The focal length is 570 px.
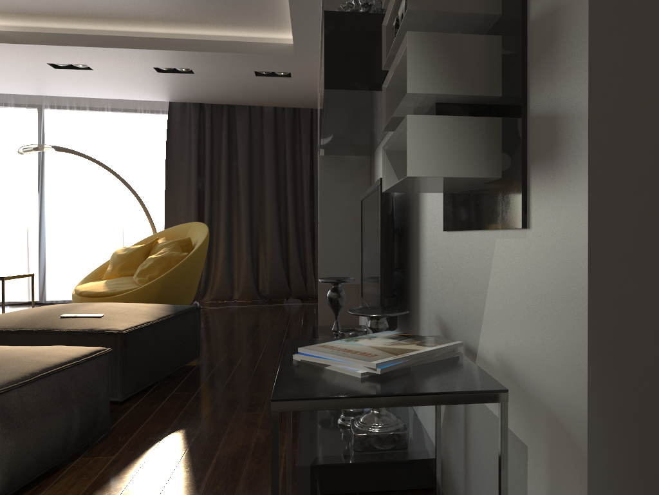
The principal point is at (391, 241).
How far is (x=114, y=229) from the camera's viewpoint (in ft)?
23.9

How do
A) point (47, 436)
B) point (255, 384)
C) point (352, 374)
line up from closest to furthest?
point (352, 374) → point (47, 436) → point (255, 384)

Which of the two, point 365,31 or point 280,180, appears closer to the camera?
point 365,31

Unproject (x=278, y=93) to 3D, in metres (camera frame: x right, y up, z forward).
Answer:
(-1.30, 1.71, 6.52)

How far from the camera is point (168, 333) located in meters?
3.33

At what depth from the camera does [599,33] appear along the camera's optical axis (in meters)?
0.88

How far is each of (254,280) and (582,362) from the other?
691 cm

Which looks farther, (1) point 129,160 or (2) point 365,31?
(1) point 129,160

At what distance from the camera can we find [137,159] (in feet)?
23.8

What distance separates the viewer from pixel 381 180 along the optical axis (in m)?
2.43

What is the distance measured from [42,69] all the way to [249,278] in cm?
322

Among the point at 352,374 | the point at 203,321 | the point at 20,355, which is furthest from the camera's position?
the point at 203,321

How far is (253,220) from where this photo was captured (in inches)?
292

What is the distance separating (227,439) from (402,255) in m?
1.12

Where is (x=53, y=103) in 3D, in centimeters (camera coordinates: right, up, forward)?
(-425, 173, 710)

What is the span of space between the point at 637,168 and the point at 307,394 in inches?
27.2

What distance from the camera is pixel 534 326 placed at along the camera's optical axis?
1.10 m

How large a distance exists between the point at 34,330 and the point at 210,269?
449 centimetres

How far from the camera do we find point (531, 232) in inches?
43.8

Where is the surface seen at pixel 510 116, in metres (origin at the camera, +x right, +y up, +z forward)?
(0.25, 0.27, 1.20)

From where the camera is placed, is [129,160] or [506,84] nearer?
[506,84]

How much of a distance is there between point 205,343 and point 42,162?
419 centimetres

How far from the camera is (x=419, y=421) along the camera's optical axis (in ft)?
7.57
